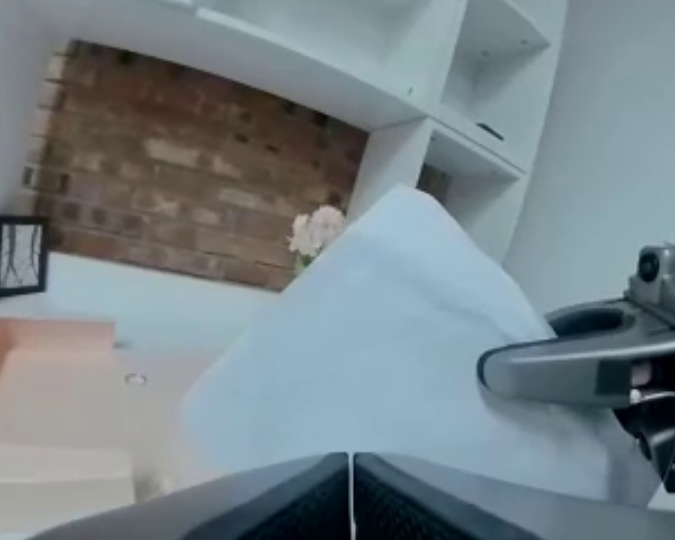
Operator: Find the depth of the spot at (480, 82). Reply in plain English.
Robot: The spot at (480, 82) sits about 0.832 meters away.
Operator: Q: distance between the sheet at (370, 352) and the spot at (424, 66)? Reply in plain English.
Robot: Roughly 0.621 meters in a straight line.
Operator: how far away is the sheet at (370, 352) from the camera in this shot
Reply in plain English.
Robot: Somewhere near 0.179 meters.
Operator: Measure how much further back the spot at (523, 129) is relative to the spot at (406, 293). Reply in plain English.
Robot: The spot at (523, 129) sits 0.526 meters further back.
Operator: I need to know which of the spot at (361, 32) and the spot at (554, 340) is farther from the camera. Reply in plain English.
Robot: The spot at (361, 32).
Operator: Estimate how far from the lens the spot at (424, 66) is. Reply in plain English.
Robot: Estimated at 0.593 meters.
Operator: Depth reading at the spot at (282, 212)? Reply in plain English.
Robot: That's 0.834 meters.
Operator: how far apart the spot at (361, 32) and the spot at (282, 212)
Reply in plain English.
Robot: About 0.474 meters, straight-line.
